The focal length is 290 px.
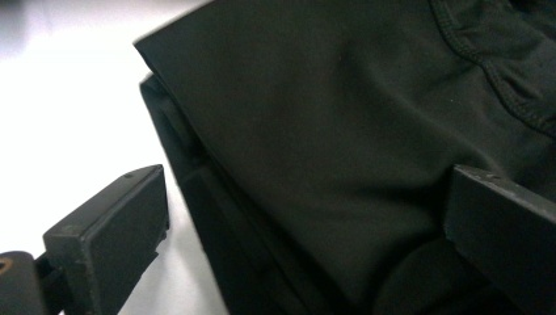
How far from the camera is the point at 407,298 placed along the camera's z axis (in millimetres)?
81

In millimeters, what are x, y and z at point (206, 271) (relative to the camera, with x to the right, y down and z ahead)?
(-23, 38, 94)

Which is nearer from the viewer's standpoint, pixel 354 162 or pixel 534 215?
pixel 534 215

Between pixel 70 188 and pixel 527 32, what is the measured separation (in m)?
0.19

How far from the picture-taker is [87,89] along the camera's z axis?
12.2 cm

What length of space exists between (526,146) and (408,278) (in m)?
0.06

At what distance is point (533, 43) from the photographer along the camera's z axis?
11.2 centimetres

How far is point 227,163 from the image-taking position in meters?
0.09

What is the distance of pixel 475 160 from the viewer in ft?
0.30

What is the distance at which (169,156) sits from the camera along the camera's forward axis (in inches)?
3.64

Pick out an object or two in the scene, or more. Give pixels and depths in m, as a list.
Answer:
- folded cloth (340, 143): 0.093 m

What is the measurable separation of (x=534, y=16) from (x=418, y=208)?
11.7 centimetres

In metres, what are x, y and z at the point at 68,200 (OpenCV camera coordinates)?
(-0.077, 0.016, 0.104)

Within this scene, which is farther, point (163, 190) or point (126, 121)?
point (126, 121)

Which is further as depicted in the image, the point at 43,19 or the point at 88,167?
the point at 43,19

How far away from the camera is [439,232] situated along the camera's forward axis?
0.289 feet

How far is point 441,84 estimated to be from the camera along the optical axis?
0.10m

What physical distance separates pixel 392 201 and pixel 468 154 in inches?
1.16
